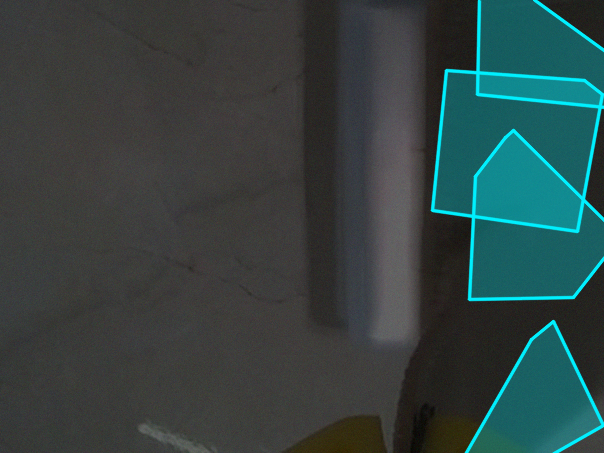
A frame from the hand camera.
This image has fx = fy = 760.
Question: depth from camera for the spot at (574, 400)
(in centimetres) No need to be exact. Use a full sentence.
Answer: From the lens, the spot at (574, 400) is about 19 centimetres away.

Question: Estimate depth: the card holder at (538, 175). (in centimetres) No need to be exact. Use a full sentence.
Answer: The card holder at (538, 175) has a depth from the camera of 16 centimetres.

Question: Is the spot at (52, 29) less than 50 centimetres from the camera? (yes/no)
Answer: Yes.

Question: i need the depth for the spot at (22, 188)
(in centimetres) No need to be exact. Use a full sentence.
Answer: The range from the camera to the spot at (22, 188) is 28 centimetres.

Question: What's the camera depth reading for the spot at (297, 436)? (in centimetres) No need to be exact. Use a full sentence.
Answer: In camera coordinates, the spot at (297, 436) has a depth of 26 centimetres.

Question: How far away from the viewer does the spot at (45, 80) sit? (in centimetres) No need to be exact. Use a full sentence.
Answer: The scene depth at the spot at (45, 80) is 26 centimetres.

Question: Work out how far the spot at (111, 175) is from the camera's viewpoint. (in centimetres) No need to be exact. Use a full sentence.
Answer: The spot at (111, 175) lies at roughly 26 centimetres from the camera.

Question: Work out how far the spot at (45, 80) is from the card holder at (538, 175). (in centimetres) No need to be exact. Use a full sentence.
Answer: The direct distance between the spot at (45, 80) and the card holder at (538, 175) works out to 17 centimetres.

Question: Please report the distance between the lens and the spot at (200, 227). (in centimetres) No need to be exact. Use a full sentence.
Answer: The spot at (200, 227) appears at a camera distance of 25 centimetres.

